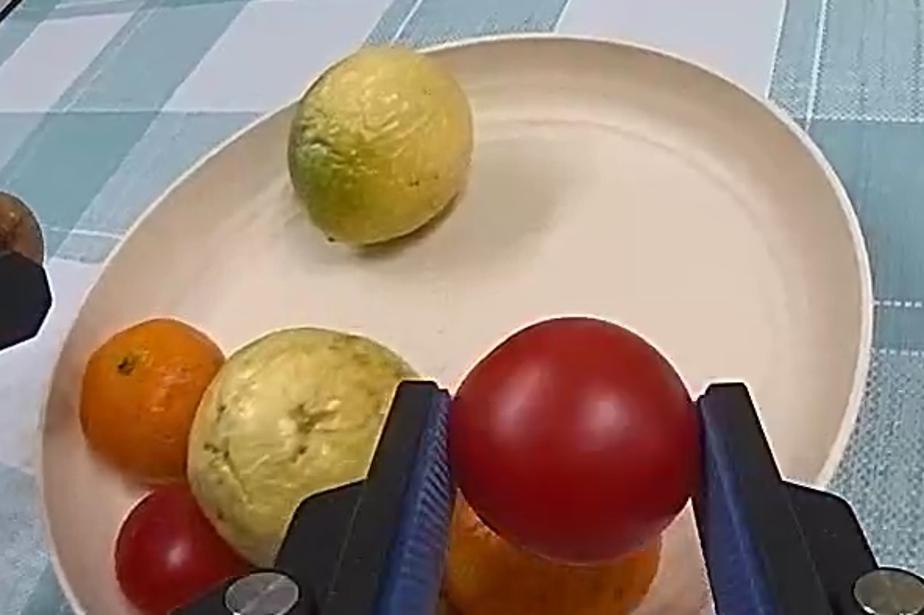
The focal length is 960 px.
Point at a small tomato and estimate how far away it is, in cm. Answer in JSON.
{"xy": [174, 554], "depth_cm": 17.5}
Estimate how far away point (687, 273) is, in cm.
23.1
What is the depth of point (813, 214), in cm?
21.4
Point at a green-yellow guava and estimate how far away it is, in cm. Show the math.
Position in the image: (380, 147)
Edge pixels: (296, 194), (466, 95)
Size in pixels = √((466 − 296)² + (194 − 95)²) = 197 px
Real size ≈ 5.2 cm
Depth = focal length × real size / size in pixels = 960 × 5.2 / 197 = 25.3 cm
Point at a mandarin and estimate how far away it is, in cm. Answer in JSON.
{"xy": [149, 397], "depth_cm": 20.2}
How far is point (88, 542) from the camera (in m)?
0.190
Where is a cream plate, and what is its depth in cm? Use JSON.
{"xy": [681, 180], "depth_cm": 25.1}
